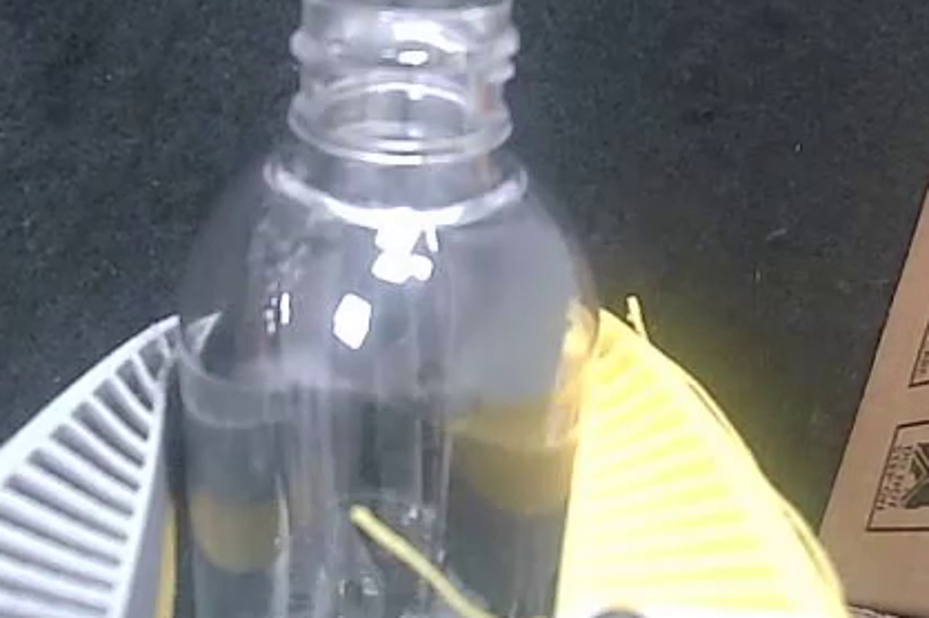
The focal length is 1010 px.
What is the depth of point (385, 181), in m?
0.10
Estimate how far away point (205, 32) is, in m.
0.22
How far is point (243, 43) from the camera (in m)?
0.22
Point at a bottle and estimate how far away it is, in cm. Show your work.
Position in the image: (387, 305)
Endpoints: (181, 352), (590, 352)
Size in pixels = 590 - 181 = 409 px
Real size ≈ 4.4 cm
Depth = focal length × real size / size in pixels = 1010 × 4.4 / 409 = 10.9 cm
